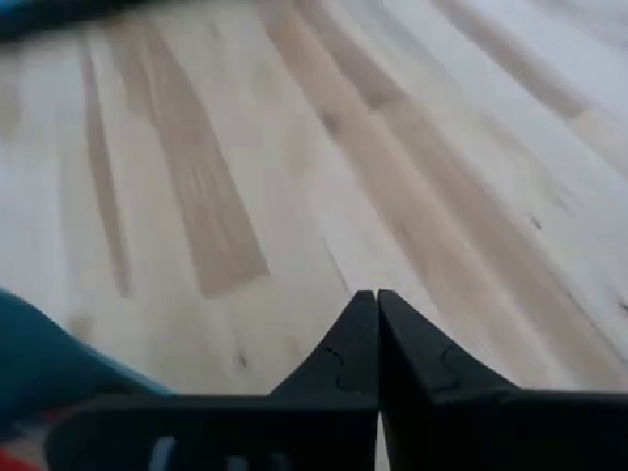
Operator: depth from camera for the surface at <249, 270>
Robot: About 30.0 cm.
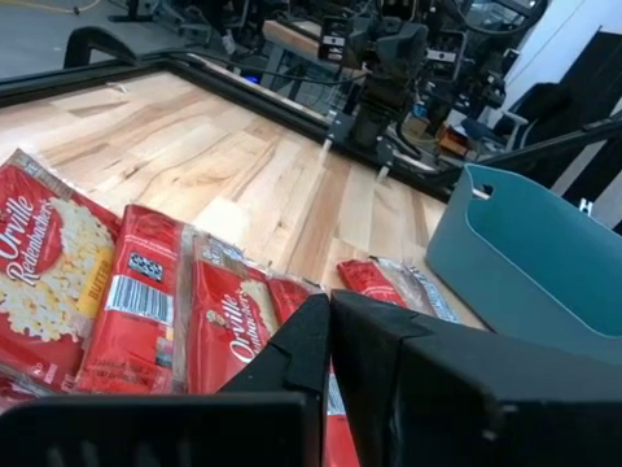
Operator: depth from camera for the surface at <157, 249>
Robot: About 31.6 cm.
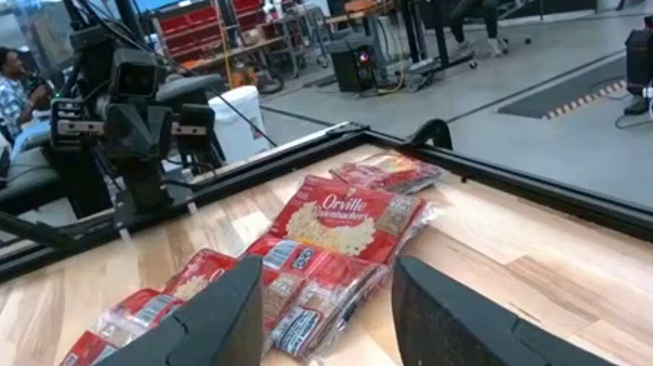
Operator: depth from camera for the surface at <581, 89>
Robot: About 382.1 cm.
